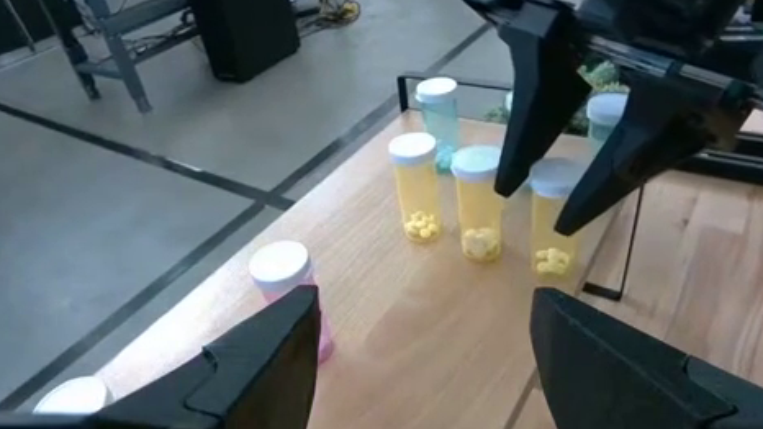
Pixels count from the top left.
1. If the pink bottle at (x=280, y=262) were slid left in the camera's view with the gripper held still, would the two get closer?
no
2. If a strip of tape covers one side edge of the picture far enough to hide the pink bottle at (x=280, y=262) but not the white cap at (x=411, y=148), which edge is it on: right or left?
left
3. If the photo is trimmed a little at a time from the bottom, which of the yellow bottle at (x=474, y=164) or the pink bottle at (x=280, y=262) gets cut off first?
the pink bottle
